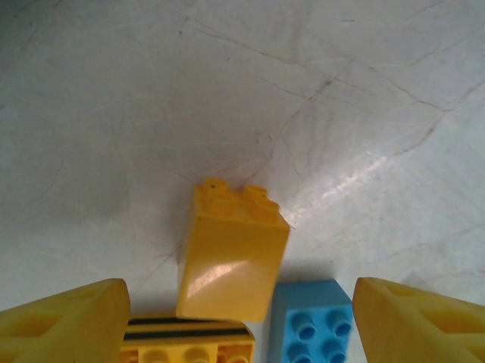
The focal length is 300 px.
Q: Please report the left/right offset of the blue brick at x=313, y=326 from the gripper. A rough figure will do.
A: Right: 0.03 metres.
Q: how much do we translate the arm in the plane normal to the approach direction to target the striped yellow brick at x=189, y=344
A rough figure will do.
A: Left: 0.02 metres, down: 0.04 metres.
Q: How far the fingers are from the tipped yellow brick at x=233, y=262? A rough figure will do.
A: 0.01 metres.
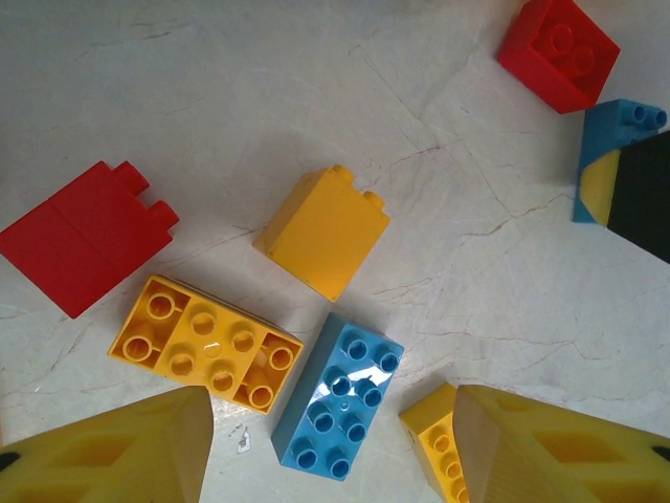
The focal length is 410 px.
Q: How far the fingers are from the eight-stud blue brick? A rough figure will do.
A: 0.07 metres.
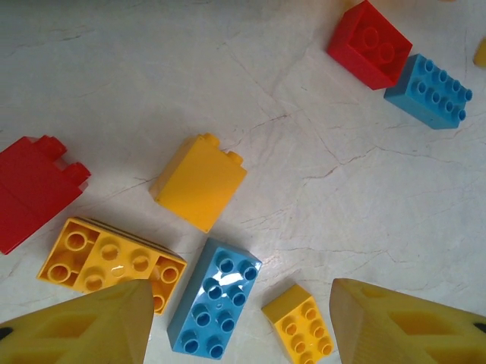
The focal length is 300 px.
Q: How far the fingers are from the blue lego at x=216, y=307? A rough figure will do.
A: 0.09 metres.
